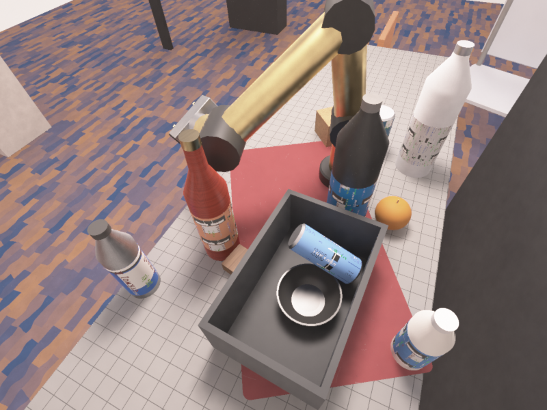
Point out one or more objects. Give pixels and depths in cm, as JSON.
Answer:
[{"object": "bottle", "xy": [424, 338], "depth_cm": 42.4}, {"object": "bowl", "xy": [309, 294], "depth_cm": 59.0}]

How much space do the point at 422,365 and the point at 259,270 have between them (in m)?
0.31

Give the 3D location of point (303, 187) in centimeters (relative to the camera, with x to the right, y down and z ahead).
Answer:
(7.5, -4.4, 77.4)

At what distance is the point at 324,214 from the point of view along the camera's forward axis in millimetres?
599

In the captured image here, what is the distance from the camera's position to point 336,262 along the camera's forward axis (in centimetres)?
54.0

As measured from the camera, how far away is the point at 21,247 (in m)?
1.70

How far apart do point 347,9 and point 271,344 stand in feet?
1.83

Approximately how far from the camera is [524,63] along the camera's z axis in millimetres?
1719

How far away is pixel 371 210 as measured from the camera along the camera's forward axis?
72.1 centimetres

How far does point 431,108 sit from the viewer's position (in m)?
0.64

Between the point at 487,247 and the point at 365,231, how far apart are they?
2.293 ft

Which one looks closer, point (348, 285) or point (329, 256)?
point (329, 256)

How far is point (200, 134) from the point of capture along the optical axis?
514 mm

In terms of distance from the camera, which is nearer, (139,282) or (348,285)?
(139,282)

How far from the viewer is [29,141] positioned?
2274mm

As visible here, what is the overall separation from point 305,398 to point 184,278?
12.57 inches

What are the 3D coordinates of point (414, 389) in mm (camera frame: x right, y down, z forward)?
(227, 296, 492)

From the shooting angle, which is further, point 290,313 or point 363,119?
point 290,313
